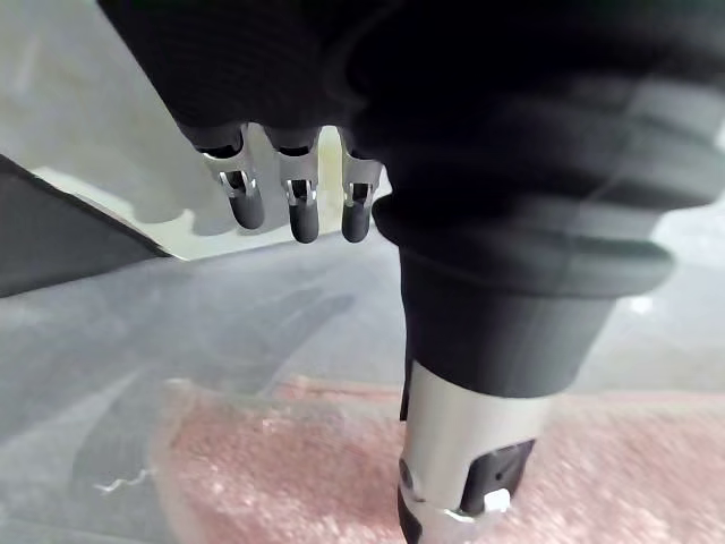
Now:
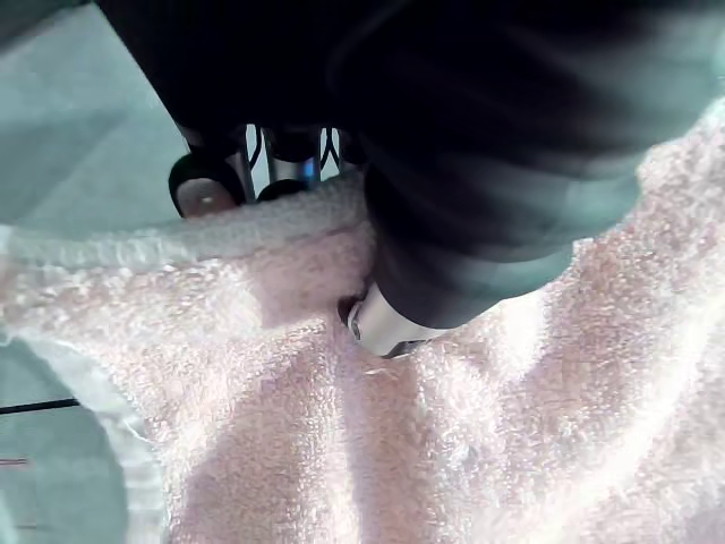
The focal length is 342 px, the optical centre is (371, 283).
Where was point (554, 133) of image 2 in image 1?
on the gripper
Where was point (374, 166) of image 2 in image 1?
on the gripper
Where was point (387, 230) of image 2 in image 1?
on the gripper
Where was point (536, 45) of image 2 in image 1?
on the gripper
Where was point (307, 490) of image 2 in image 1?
out of view
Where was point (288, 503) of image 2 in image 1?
out of view
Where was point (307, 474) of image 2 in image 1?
out of view
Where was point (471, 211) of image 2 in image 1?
on the gripper
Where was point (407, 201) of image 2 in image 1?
on the gripper
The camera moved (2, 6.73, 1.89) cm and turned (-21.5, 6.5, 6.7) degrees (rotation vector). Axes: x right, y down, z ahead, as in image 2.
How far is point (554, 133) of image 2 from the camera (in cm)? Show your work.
Same point in image 1: it moves with the camera, so can't triangulate
Depth ~ 4.7 cm
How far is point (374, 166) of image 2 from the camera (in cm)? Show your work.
Same point in image 1: it moves with the camera, so can't triangulate
Depth ~ 7.0 cm
